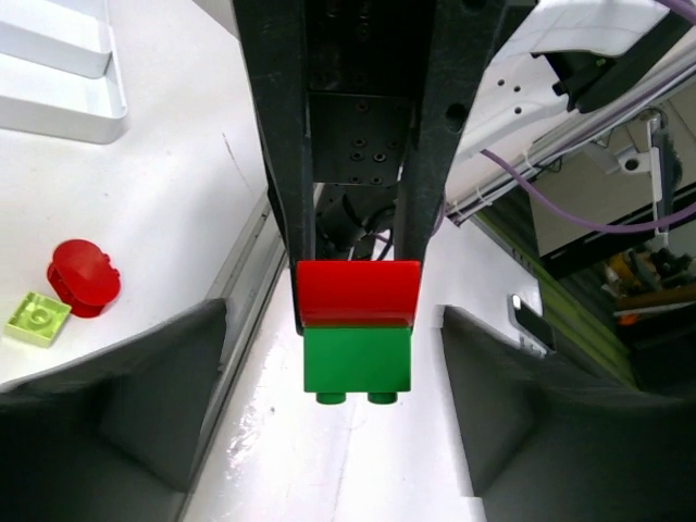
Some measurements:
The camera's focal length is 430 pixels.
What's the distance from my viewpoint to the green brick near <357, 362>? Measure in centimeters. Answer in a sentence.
The distance from the camera to the green brick near <357, 362> is 11.9 centimeters.
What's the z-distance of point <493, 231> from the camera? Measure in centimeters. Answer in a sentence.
Relative to the camera, point <493, 231> sits at a depth of 99.3 centimeters.
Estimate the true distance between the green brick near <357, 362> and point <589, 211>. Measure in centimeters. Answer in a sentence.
The green brick near <357, 362> and point <589, 211> are 373.0 centimeters apart.
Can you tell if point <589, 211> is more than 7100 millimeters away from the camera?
nope
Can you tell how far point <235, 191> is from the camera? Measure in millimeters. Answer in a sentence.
In camera coordinates, point <235, 191> has a depth of 541 millimeters.
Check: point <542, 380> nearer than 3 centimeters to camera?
nope
